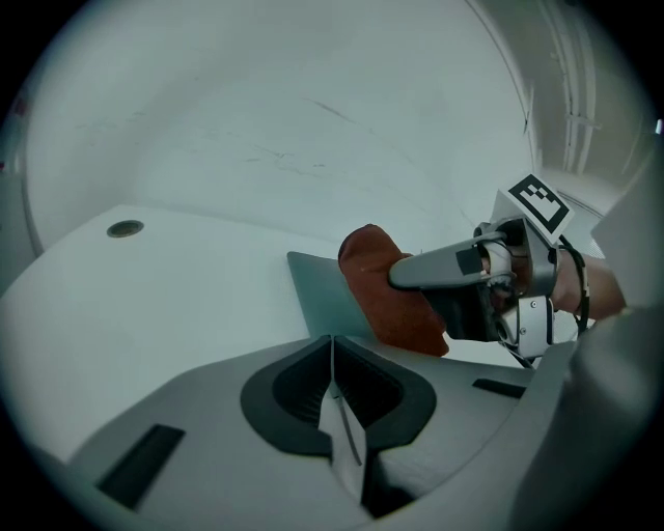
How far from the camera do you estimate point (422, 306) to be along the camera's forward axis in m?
0.12

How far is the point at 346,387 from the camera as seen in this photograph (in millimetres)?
90

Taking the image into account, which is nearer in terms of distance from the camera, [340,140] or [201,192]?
[201,192]

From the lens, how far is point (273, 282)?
214mm

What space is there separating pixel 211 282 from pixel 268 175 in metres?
0.27

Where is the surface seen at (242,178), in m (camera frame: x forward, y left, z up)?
(0.292, 0.199, 0.188)

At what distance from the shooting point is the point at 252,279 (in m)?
0.20

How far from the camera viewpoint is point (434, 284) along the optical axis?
0.381 ft

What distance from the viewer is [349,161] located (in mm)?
356

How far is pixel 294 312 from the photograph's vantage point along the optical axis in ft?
0.60

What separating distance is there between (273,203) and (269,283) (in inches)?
8.89

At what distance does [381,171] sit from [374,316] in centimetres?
42.2

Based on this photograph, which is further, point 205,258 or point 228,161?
point 228,161

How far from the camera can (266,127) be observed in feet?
0.83

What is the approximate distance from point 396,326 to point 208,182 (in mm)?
424

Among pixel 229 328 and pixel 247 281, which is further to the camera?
pixel 247 281

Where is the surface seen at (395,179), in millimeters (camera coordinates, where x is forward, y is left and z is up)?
(427, -192, 258)
